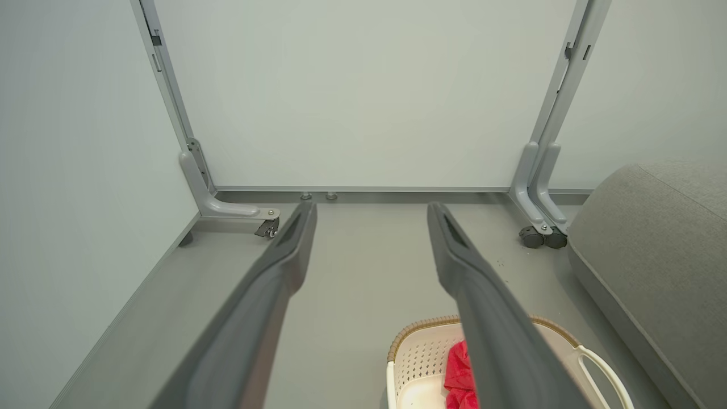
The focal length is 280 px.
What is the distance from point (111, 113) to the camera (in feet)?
1.501

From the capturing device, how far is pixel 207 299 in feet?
2.049

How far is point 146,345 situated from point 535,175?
1076mm

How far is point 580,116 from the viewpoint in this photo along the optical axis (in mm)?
757

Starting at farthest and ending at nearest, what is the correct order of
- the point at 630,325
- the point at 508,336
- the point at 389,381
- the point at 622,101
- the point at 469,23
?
the point at 622,101 > the point at 469,23 > the point at 630,325 > the point at 389,381 > the point at 508,336

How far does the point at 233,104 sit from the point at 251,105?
46 mm

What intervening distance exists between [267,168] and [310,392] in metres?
0.575

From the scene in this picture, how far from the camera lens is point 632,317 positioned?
0.473 metres

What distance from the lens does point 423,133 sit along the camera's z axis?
0.773 metres

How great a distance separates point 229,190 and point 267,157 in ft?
0.592

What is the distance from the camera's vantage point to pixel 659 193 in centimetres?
45.7

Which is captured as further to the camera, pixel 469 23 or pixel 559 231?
pixel 559 231

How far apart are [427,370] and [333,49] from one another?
69.1cm

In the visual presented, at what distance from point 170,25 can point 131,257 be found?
507mm

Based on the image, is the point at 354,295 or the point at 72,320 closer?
the point at 72,320

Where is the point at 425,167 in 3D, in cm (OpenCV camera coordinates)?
(18.2, -8.4, 83.4)

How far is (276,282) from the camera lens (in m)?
0.075

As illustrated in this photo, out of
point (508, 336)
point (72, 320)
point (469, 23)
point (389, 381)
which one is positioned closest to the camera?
point (508, 336)

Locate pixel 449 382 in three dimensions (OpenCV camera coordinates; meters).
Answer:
(0.139, 0.307, 0.448)

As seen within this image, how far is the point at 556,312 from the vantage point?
0.612 m

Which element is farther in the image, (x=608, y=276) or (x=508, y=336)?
(x=608, y=276)

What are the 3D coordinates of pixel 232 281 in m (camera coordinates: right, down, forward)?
(-0.319, 0.208, 0.665)

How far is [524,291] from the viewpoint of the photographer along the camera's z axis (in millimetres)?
654
